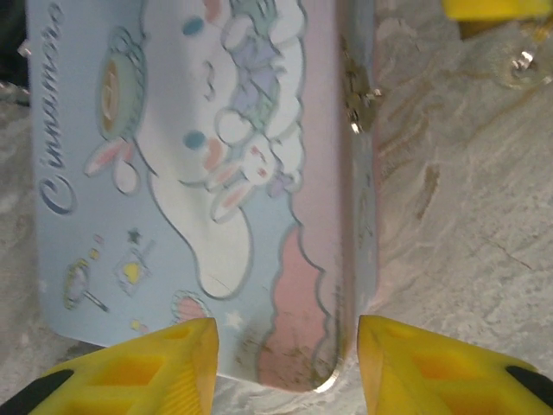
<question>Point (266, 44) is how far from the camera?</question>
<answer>9.3 centimeters.</answer>
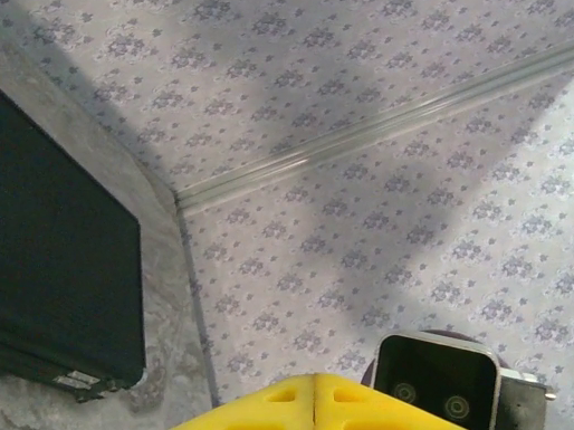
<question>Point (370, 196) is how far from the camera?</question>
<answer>86.6 centimeters.</answer>
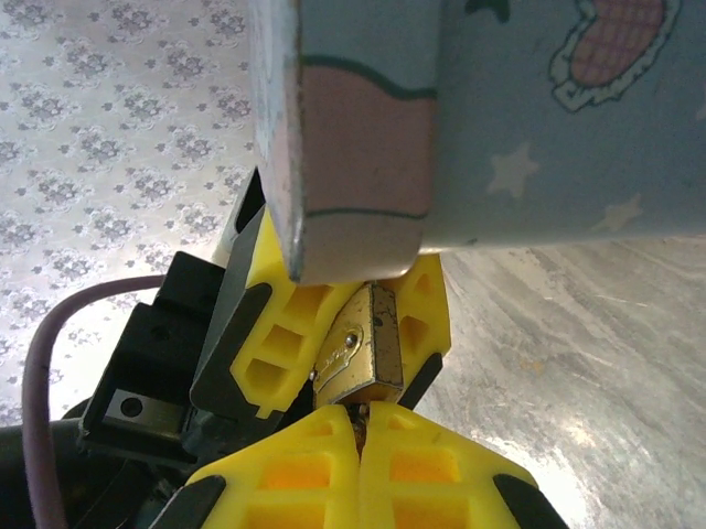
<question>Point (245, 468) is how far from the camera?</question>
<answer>6.6 centimeters.</answer>
